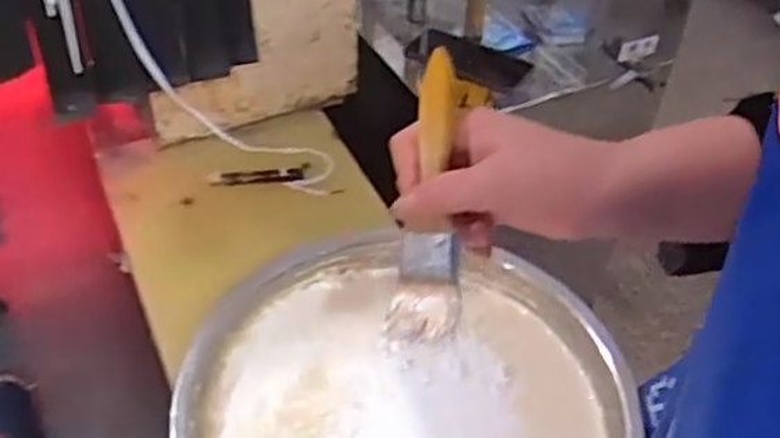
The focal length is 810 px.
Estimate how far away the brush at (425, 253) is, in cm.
43.5
